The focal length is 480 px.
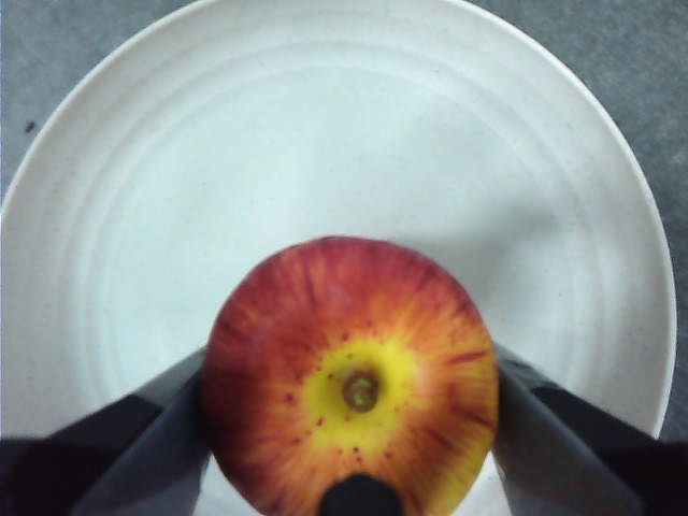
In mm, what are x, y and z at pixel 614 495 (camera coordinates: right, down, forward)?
(41, 38, 76)

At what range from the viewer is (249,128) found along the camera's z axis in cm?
17.5

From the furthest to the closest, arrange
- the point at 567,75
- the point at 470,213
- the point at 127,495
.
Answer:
the point at 470,213, the point at 567,75, the point at 127,495

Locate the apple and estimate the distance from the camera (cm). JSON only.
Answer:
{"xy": [349, 376], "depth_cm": 9.1}

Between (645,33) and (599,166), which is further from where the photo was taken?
(645,33)

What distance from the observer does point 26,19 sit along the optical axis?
0.191 meters

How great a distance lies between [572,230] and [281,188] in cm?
9.8

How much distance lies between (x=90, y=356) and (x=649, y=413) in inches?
6.85

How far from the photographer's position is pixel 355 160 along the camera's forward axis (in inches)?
6.69

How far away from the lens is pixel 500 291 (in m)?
0.158

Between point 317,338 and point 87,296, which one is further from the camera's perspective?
point 87,296

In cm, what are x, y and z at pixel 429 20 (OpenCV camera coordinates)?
(2.4, -7.3, 15.1)

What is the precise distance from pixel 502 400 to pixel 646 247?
0.208ft

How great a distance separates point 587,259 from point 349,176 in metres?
0.082

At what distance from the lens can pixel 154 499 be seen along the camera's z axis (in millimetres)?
92

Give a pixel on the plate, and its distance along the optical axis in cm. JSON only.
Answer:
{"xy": [324, 108], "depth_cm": 17.4}

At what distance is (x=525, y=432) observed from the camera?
0.103 m

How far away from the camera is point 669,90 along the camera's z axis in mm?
162

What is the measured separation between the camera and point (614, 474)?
76 millimetres
